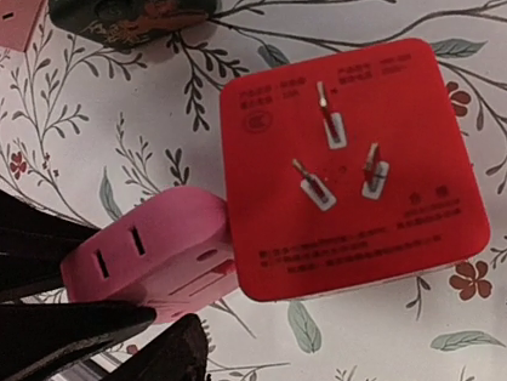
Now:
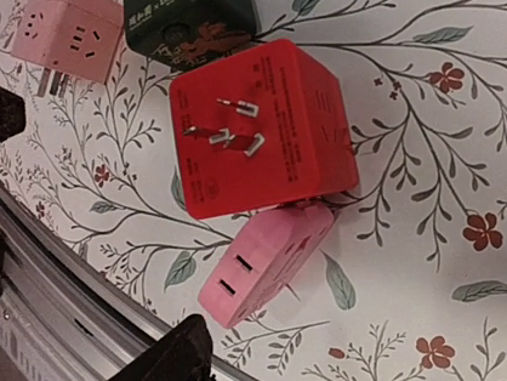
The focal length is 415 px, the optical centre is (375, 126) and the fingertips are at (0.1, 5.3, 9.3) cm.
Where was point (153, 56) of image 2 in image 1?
[82, 33]
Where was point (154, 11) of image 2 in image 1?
out of view
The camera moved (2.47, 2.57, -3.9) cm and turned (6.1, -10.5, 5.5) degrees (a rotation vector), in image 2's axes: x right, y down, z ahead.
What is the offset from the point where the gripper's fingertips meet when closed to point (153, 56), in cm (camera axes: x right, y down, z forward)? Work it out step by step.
Same point in image 1: (82, 33)
Lens distortion: significant, but it mostly cancels in the depth
With the camera's turn undone = (82, 33) rotated by (-6.1, 10.5, -5.5) degrees = (182, 107)
Shift in y = 107 − 56 = 51 px
Pixels from centre = 107 − 126 = -19 px
Depth = (focal length × move down − pixels from centre × move ahead) / shift = (415 × 2.57 − (-19) × (-3.9)) / 51 = (1066.55 − 74.1) / 51 = 992.45 / 51 = 19.5 cm
Right of the camera ≈ -11.7 cm
Down from the camera ≈ -3.7 cm
From the fingertips = (right, down, depth) − fingertips = (-11.7, -3.7, 19.5) − (0.1, 5.3, 9.3) = (-11.8, -9.0, 10.2) cm
If I closed now, would that point be between the fingertips? no
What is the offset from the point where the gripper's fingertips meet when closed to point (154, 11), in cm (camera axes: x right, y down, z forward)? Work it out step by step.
Same point in image 1: out of view, so can't triangulate
Depth by eye ≈ 17.4 cm
Right of the camera ≈ -10.6 cm
Down from the camera ≈ -5.5 cm
From the fingertips = (right, down, depth) − fingertips = (-10.6, -5.5, 17.4) − (0.1, 5.3, 9.3) = (-10.7, -10.8, 8.1) cm
If I closed now, would that point be between the fingertips? no
